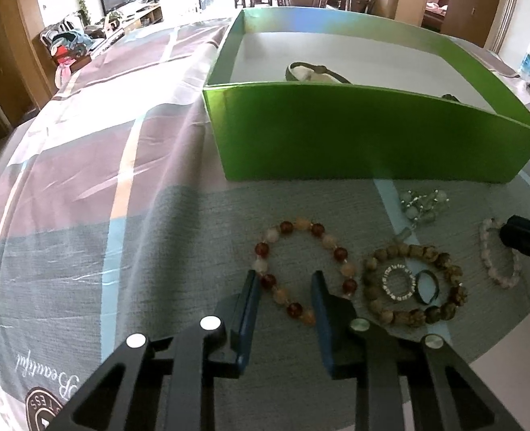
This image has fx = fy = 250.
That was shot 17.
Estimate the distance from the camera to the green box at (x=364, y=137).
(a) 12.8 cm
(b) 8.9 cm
a
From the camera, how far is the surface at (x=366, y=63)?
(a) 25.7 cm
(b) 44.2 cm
a
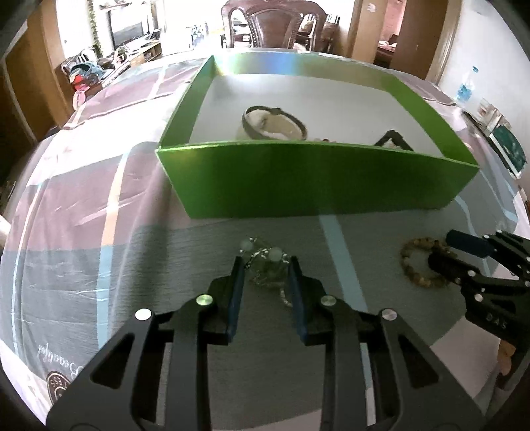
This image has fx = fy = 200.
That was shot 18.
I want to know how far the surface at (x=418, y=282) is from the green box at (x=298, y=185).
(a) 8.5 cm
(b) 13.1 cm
b
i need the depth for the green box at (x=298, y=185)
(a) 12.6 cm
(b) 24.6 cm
a
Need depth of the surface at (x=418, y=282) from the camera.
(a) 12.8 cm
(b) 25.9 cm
a
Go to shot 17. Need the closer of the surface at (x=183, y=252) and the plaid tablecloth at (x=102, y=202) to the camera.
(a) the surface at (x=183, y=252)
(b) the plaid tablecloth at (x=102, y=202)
a
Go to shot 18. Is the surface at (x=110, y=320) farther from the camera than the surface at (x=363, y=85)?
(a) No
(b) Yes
a
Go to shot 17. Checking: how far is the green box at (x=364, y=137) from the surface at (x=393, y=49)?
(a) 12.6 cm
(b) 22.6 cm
b
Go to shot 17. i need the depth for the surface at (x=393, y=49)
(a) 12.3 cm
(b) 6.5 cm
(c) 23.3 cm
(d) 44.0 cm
c
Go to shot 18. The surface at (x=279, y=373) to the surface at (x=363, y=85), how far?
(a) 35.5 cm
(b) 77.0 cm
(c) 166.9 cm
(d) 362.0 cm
a
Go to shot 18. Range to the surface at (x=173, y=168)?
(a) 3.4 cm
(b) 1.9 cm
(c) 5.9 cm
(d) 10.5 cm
d
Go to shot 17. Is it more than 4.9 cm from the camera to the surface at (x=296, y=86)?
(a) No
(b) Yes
b
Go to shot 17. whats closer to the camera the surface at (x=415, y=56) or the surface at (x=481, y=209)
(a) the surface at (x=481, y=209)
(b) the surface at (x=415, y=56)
a
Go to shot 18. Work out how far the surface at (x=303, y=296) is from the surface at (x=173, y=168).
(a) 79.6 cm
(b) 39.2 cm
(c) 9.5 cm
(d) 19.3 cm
c
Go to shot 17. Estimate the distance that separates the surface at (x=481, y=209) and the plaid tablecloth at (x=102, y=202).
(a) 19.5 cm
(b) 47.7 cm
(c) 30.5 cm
c
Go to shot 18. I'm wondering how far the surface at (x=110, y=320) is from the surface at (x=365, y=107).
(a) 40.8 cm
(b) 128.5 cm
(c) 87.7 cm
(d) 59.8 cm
a
